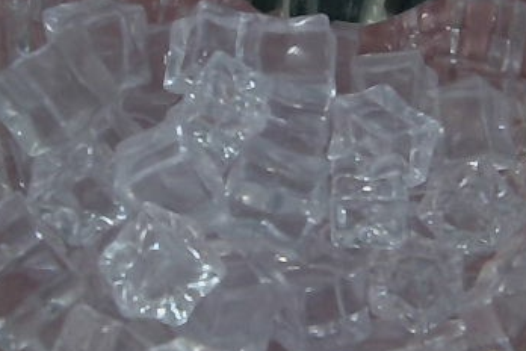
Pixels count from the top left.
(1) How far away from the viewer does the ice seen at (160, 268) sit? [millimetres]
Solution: 162 millimetres.
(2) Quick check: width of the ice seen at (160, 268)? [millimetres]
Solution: 24 millimetres.
